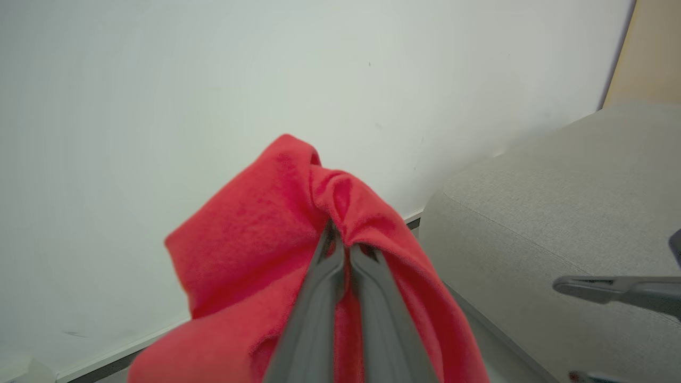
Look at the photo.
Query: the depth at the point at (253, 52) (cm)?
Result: Approx. 52.9 centimetres
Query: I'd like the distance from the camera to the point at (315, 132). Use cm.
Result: Approx. 66.5 centimetres
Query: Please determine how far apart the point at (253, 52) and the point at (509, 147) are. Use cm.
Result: Approx. 105.9 centimetres
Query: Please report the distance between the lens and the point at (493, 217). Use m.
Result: Approx. 0.515 metres
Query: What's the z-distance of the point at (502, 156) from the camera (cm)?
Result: Approx. 66.9 centimetres
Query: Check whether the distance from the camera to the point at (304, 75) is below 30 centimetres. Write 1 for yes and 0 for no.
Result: 0
